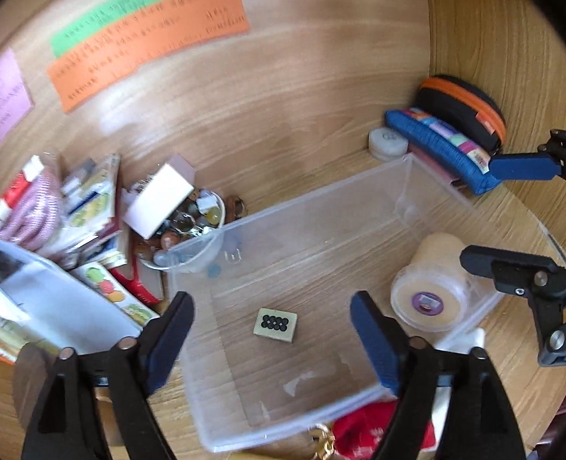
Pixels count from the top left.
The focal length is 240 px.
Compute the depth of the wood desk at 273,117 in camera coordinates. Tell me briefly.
Close to 26.6 cm.

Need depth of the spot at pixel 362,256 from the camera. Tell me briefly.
24.0 cm.

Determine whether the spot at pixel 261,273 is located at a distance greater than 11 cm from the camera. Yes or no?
yes

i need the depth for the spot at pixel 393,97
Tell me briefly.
31.5 cm, roughly.

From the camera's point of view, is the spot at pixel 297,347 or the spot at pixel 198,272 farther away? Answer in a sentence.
I think the spot at pixel 198,272.

